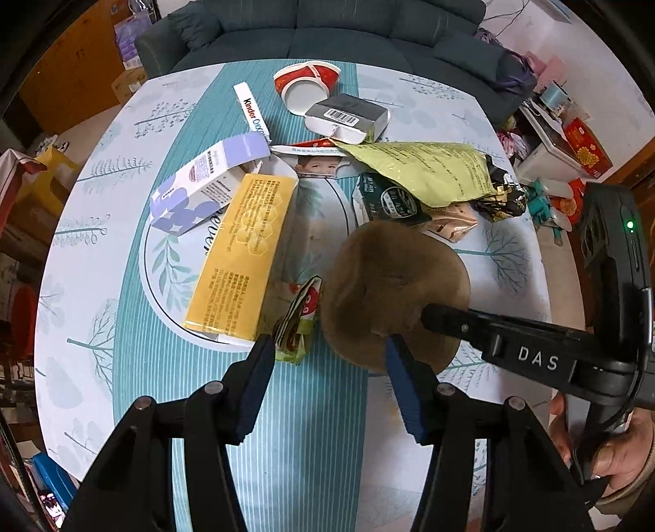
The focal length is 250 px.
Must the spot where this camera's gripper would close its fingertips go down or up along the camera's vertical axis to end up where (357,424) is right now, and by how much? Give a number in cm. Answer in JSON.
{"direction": "down", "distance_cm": 7.8}

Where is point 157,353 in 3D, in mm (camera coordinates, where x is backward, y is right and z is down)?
(-168, -139, 63)

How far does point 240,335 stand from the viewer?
124mm

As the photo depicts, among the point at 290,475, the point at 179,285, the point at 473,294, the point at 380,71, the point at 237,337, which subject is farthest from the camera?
the point at 380,71

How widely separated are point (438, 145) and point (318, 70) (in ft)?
0.564

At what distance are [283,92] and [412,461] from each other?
386 mm

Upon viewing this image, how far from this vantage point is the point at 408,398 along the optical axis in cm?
8.1

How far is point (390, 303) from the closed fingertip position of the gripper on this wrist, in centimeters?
6.0

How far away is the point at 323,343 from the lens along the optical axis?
186 mm

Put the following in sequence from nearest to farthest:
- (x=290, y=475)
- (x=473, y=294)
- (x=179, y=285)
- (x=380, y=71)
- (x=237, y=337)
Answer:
(x=237, y=337) → (x=290, y=475) → (x=179, y=285) → (x=473, y=294) → (x=380, y=71)

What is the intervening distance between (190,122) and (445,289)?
34.0cm

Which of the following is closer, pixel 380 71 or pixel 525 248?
pixel 525 248

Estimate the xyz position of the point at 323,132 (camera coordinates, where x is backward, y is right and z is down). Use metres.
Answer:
(-0.193, -0.003, -0.126)

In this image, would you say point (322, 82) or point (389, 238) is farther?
point (322, 82)

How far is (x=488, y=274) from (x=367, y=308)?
0.151m

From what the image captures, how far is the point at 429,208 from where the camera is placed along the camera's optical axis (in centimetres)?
19.4

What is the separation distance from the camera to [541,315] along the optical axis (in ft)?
0.698

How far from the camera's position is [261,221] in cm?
15.0

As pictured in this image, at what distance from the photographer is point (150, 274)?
0.186 meters

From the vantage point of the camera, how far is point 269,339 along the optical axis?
0.345 ft

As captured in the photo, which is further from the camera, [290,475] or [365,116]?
[365,116]

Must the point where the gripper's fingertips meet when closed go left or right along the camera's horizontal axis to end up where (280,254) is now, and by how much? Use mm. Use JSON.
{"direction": "left", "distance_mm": 29}

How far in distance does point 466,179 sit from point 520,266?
0.143m

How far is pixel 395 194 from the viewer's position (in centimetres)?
19.3

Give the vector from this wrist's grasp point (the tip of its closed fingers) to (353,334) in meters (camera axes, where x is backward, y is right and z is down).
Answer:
(-0.021, 0.017, 0.000)

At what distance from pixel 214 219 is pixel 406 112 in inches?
11.03

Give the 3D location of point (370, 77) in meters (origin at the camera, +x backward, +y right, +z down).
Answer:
(-0.300, 0.070, -0.314)
